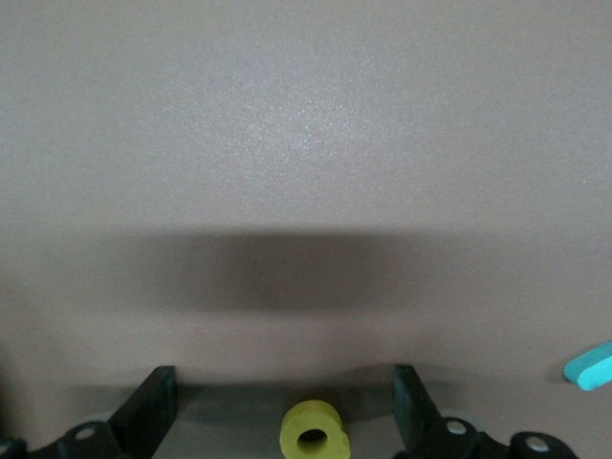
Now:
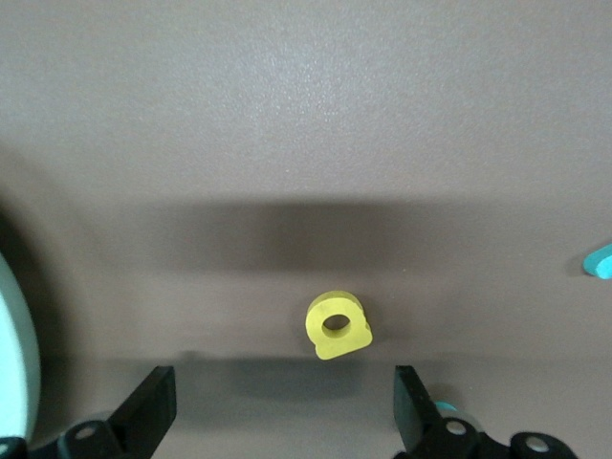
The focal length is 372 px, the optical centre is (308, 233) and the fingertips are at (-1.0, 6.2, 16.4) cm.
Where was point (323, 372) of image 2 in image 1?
out of view
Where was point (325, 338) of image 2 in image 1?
[300, 455]
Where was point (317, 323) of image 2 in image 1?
[292, 439]
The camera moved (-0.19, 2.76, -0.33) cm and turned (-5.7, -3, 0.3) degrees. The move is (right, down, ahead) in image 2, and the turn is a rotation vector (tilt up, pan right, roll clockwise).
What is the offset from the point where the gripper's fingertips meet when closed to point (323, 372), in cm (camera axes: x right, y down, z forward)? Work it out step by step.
In image 1: out of view, so can't triangulate
Estimated depth ≈ 16.3 cm
Right of the camera = (x − centre x) × depth ÷ focal length = (323 − 308) × 16.3 ÷ 372 = 0.7 cm
Down from the camera = (y − centre y) × depth ÷ focal length = (372 − 233) × 16.3 ÷ 372 = 6.1 cm
From the fingertips = (right, down, depth) − fingertips = (0.7, 6.1, 16.3) − (-1.0, 6.2, 16.4) = (1.7, -0.1, -0.1) cm
Between the fingers? yes
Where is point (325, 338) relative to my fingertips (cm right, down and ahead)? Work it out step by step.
In image 1: (300, 455)
Lens distortion: small
Corrected for the turn = (300, 455) rotated by (5.7, 3, -0.3) degrees = (320, 408)
Disparity in y = 408 − 338 = 70 px
Pixels from centre = 408 − 233 = 175 px
Depth = (focal length × move down − pixels from centre × move ahead) ÷ disparity = (372 × 2.76 − 175 × (-0.33)) ÷ 70 = (1026.72 − (-57.75)) ÷ 70 = 1084.47 ÷ 70 = 15.5 cm
Right of the camera = (x − centre x) × depth ÷ focal length = (325 − 308) × 15.5 ÷ 372 = 0.7 cm
Down from the camera = (y − centre y) × depth ÷ focal length = (338 − 233) × 15.5 ÷ 372 = 4.4 cm
From the fingertips = (right, down, depth) − fingertips = (0.7, 4.4, 15.5) − (-1.0, 6.2, 16.4) = (1.7, -1.8, -0.9) cm
Between the fingers? no
